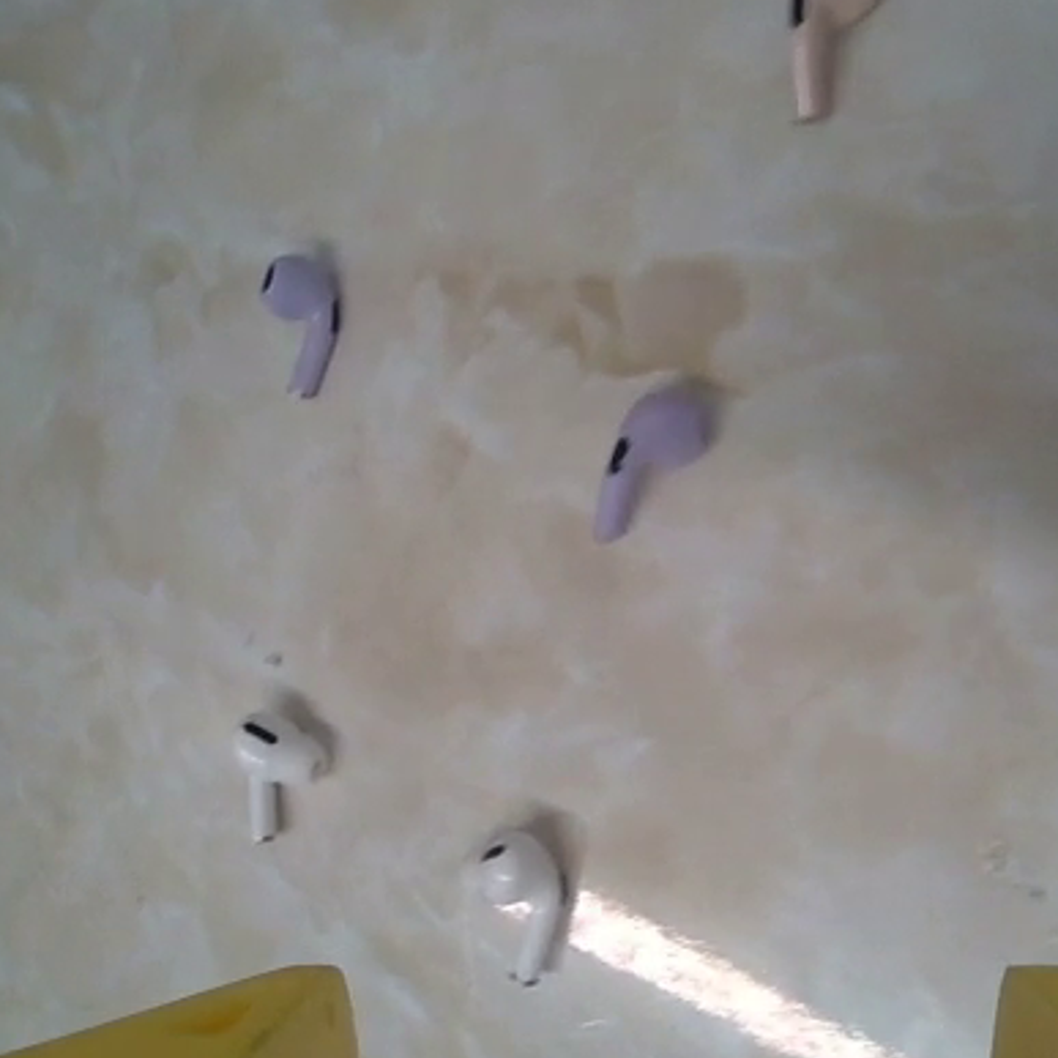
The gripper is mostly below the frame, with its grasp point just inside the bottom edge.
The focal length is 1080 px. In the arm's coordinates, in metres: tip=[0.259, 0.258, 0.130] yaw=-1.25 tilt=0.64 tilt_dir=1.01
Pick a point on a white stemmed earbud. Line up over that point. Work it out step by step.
White stemmed earbud: pixel (274, 750)
Spot straight below the gripper: (942, 815)
Gap right in the image ≈ -0.153 m
Gap up in the image ≈ 0.008 m
Image right, in the arm's axes = (cos(yaw), sin(yaw)) = (cos(-1.25), sin(-1.25)) = (0.315, -0.949)
Image up, in the arm's axes = (-sin(yaw), cos(yaw)) = (0.949, 0.315)
Move = gap right × image right + gap up × image up = -0.153 × (0.315, -0.949) + 0.008 × (0.949, 0.315) = (-0.041, 0.148) m
Goal = tip + move = (0.259, 0.258) + (-0.041, 0.148) = (0.218, 0.406) m
Length of the move = √((-0.041)² + 0.148²) = 0.154 m
Lined up to begin with (within 0.02 m)? 0.154 ≥ 0.02, so no
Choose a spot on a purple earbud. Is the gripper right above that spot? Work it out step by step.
Purple earbud: pixel (671, 425)
Spot straight below the gripper: (942, 815)
Gap right in the image ≈ -0.051 m
Gap up in the image ≈ 0.076 m
Image right, in the arm's axes = (cos(yaw), sin(yaw)) = (cos(-1.25), sin(-1.25)) = (0.315, -0.949)
Image up, in the arm's axes = (-sin(yaw), cos(yaw)) = (0.949, 0.315)
Move = gap right × image right + gap up × image up = -0.051 × (0.315, -0.949) + 0.076 × (0.949, 0.315) = (0.056, 0.072) m
Goal = tip + move = (0.259, 0.258) + (0.056, 0.072) = (0.315, 0.330) m
Length of the move = √(0.056² + 0.072²) = 0.091 m
Lined up (within 0.02 m)? 0.091 ≥ 0.02, so no
